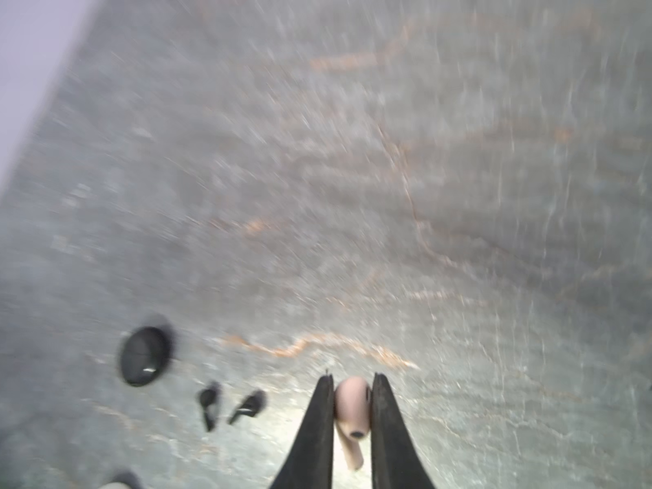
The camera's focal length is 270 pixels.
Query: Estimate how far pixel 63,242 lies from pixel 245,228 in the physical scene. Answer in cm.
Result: approx. 25.6 centimeters
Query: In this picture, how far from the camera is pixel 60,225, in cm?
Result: approx. 37.2 centimeters
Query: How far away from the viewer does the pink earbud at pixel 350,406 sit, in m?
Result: approx. 0.090 meters
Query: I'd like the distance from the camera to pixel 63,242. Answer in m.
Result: approx. 0.365 meters
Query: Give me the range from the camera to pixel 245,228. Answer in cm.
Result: approx. 27.7 centimeters
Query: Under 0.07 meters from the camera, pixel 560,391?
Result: no
